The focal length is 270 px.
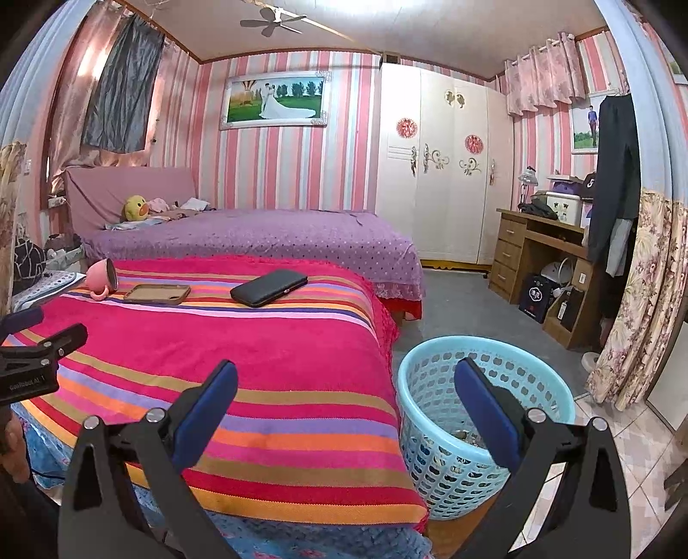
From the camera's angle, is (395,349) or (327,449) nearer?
(327,449)

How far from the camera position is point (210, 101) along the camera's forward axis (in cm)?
247.9

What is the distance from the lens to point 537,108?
1.695 metres

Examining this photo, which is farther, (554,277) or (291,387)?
(554,277)

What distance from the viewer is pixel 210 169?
280.8cm

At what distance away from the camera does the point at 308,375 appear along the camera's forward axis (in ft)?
0.931

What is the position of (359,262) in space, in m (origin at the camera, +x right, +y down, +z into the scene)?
(0.065, -0.090, 1.203)

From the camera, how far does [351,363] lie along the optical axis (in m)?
0.315

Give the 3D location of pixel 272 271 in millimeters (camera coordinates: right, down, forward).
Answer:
(-165, -26, 587)

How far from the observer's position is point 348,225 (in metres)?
1.651

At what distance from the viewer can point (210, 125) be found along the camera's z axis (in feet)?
8.541

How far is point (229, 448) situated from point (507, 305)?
2173 mm

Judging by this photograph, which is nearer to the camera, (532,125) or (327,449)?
(327,449)

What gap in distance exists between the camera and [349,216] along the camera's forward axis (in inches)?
87.22

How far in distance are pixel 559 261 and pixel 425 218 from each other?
4.549 ft

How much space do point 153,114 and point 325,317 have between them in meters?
2.708

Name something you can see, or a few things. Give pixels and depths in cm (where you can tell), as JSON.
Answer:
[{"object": "light blue basket", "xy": [434, 413]}, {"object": "striped bed cover", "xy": [258, 370], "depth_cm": 28.4}, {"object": "wooden desk", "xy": [542, 258], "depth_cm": 170.5}]

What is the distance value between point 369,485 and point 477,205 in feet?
9.472
